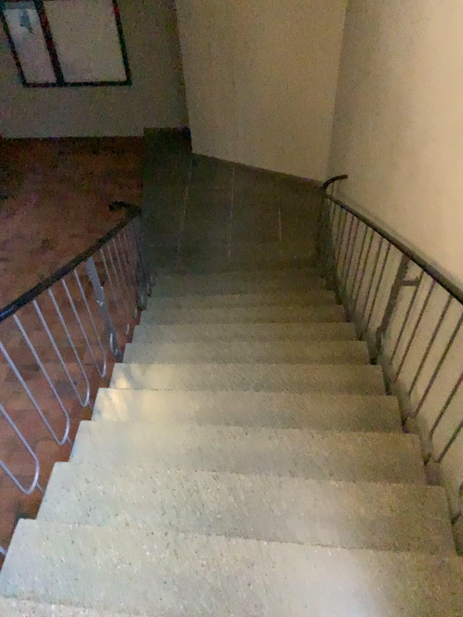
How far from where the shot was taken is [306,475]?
2.19 m

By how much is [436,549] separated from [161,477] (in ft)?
3.58

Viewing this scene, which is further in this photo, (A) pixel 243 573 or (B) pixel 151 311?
(B) pixel 151 311

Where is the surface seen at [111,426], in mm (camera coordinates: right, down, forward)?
(-604, 630, 2592)

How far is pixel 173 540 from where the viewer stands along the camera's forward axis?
1.81 meters

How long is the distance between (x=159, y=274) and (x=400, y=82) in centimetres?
276

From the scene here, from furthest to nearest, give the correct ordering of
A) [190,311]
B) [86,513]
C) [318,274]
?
1. [318,274]
2. [190,311]
3. [86,513]

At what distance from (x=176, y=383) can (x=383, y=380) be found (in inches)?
47.9

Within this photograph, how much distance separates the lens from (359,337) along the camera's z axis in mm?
3520

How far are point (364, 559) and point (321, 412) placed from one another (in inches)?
38.6

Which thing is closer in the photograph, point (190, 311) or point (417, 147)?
point (417, 147)

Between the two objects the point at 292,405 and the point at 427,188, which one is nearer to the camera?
the point at 427,188

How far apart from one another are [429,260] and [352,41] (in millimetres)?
2919

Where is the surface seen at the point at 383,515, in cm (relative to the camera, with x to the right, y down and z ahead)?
(59, 82, 197)

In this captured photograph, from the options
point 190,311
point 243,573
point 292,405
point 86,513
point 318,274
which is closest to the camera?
point 243,573

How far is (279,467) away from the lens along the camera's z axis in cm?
223

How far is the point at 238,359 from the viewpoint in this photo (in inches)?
131

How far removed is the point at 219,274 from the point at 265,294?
65cm

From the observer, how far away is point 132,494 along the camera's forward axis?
208 centimetres

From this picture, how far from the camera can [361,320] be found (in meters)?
3.54

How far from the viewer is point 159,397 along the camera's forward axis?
2.87 metres

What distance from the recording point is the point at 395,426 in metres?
2.56

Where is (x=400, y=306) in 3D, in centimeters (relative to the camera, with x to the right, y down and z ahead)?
(89, 2, 268)
